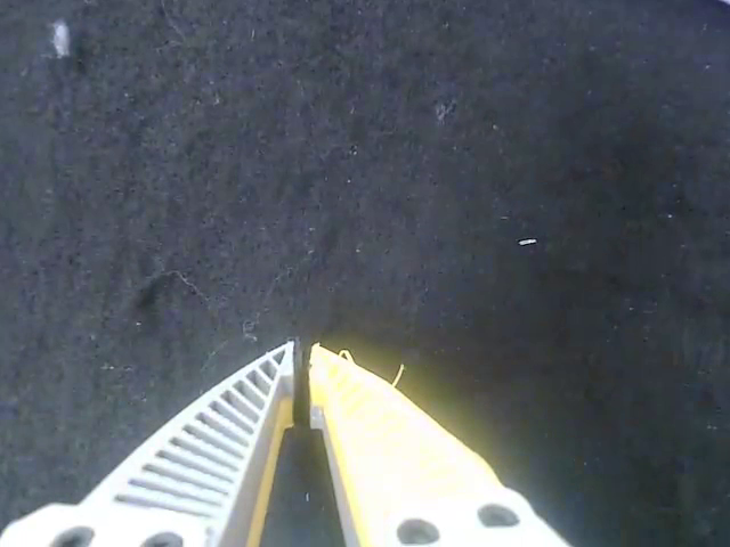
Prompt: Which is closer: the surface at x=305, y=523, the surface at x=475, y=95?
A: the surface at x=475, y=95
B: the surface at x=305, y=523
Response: B

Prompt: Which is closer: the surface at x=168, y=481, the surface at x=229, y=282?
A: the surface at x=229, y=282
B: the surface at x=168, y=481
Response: B

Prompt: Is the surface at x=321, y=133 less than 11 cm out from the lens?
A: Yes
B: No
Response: B

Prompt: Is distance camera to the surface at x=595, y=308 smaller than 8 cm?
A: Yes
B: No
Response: B

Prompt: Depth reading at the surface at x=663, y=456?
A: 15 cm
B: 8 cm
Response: A

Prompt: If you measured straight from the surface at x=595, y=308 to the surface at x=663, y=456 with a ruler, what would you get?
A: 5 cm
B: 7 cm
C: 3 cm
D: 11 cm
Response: A

